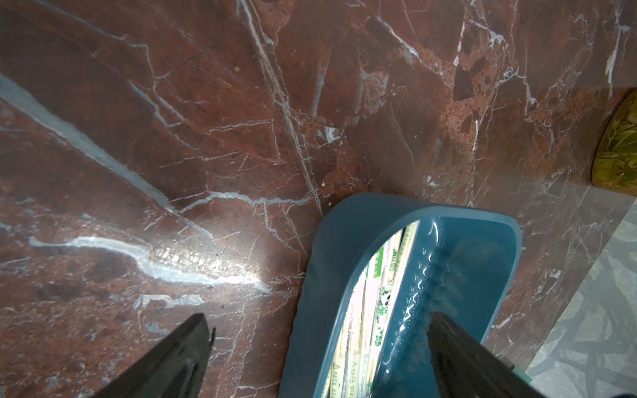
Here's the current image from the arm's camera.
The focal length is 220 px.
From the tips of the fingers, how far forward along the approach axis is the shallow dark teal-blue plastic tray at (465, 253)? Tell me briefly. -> About 9.9 centimetres, forward only.
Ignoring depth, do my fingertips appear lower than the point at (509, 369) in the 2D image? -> No.
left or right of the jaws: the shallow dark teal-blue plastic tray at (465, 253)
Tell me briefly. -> Easy: right.
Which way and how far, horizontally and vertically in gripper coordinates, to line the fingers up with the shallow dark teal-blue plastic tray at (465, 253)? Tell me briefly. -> Shift 13.7 centimetres to the right and 4.7 centimetres down.
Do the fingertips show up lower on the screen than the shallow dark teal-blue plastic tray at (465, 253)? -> Yes.
